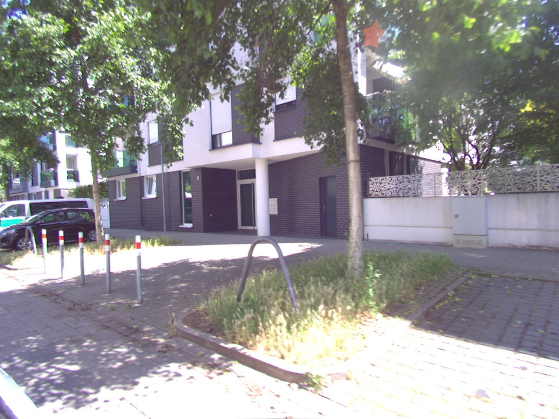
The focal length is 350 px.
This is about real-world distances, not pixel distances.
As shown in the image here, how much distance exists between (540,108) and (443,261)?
18.8ft

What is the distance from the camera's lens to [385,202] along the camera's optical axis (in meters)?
10.5

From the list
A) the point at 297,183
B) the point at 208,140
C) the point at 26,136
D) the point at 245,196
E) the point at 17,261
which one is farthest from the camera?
the point at 245,196

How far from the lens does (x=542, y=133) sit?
400 inches

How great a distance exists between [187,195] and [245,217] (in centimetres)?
329

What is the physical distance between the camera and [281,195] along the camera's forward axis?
14959 mm

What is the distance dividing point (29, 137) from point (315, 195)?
30.8 feet

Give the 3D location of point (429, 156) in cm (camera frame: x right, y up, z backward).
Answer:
(686, 235, -1587)

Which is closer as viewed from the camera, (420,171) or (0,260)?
(420,171)

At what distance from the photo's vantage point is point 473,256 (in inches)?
293

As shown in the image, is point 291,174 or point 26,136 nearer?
point 26,136

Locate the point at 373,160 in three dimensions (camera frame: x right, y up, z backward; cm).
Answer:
(312, 157, -1160)

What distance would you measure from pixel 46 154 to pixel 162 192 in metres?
7.88

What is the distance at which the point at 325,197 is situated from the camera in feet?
41.3

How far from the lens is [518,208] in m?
8.35

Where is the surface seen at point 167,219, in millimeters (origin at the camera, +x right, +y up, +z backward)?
(-5845, -521, -18207)

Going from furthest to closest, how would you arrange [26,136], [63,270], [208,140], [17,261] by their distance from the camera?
[208,140] → [26,136] → [17,261] → [63,270]

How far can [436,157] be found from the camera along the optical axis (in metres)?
16.5

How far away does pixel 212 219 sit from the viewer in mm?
16713

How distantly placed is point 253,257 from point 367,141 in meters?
3.79

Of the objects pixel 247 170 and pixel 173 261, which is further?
pixel 247 170

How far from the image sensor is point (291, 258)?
817 centimetres

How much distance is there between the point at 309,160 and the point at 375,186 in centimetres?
275
